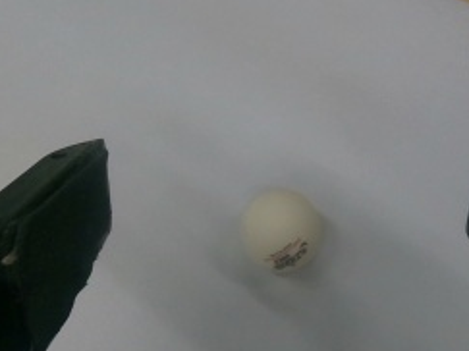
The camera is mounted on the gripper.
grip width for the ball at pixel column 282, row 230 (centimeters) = 4
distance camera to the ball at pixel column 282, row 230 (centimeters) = 19
